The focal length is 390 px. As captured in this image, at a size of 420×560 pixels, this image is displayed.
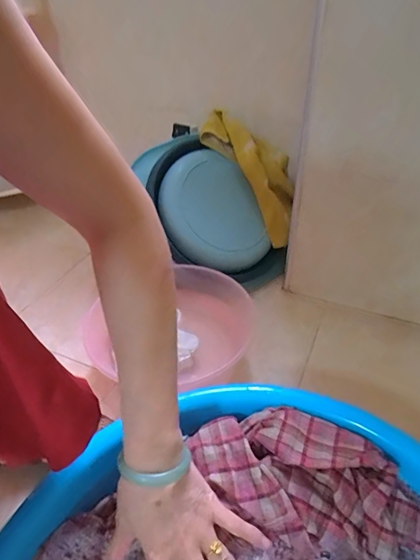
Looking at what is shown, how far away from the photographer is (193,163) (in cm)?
80.6

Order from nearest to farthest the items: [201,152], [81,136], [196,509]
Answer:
[81,136] < [196,509] < [201,152]

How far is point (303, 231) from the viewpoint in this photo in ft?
2.637

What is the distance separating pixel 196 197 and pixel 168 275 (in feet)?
1.593

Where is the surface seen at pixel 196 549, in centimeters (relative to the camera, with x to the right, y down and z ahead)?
(-1.2, 23.9, 34.5)

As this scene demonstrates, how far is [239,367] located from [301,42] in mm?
543

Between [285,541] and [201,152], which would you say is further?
[201,152]

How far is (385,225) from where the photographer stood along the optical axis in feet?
2.264

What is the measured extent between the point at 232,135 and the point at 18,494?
743 millimetres

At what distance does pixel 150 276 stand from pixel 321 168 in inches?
18.16

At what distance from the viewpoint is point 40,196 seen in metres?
0.287

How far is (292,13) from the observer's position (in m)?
0.627

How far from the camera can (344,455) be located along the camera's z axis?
15.58 inches

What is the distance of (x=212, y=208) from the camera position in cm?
81.7

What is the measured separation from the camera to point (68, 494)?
1.310 feet

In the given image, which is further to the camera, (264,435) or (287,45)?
(287,45)

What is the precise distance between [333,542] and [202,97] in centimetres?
91.4

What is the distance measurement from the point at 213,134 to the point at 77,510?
27.97 inches

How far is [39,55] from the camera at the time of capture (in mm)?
237

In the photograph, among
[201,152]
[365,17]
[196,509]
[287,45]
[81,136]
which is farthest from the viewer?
[201,152]

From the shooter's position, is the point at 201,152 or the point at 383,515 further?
the point at 201,152

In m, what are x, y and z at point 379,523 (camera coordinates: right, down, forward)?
(0.159, 0.228, 0.365)

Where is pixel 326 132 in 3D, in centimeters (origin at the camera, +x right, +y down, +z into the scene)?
(20.1, -25.5, 66.8)
